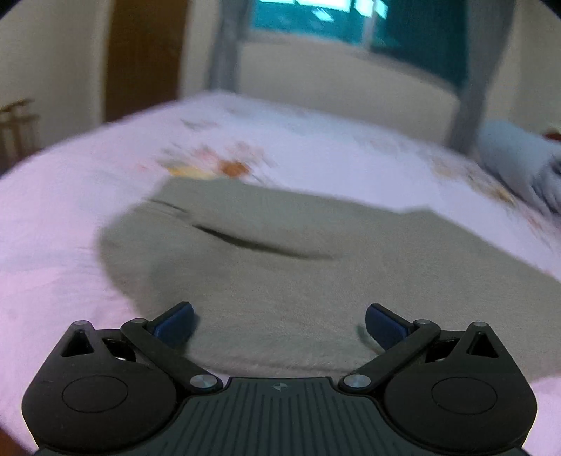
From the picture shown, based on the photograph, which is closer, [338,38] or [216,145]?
[216,145]

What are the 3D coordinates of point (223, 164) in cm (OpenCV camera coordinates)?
(-9.7, -13.6, 41.8)

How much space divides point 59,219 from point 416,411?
0.343 m

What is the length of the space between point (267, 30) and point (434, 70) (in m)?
1.197

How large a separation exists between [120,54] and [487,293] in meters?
2.507

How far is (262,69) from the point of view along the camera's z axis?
1.471m

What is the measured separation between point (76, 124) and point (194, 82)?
111.4 centimetres

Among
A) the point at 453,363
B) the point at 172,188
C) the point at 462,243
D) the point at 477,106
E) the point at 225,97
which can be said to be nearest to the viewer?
the point at 453,363

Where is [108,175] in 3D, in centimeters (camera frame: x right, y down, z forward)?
(-26.3, -10.7, 32.5)

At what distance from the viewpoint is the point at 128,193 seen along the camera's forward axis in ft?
0.951

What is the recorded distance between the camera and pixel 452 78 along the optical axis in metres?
1.308

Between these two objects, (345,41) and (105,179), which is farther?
(345,41)

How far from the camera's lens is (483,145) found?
0.996 m

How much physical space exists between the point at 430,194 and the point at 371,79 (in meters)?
1.415

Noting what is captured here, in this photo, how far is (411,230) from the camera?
0.292 meters

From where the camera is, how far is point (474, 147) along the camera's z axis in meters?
1.422

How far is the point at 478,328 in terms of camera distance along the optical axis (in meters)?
0.076

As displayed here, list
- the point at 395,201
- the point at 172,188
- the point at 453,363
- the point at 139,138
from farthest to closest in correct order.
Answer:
the point at 139,138 > the point at 395,201 > the point at 172,188 > the point at 453,363

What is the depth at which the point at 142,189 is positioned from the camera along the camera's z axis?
30.4cm

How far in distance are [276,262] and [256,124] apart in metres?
0.590

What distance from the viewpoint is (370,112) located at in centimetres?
152.6

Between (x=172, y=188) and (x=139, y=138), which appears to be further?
(x=139, y=138)

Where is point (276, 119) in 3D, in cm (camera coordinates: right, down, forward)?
(-1.8, -41.4, 79.3)
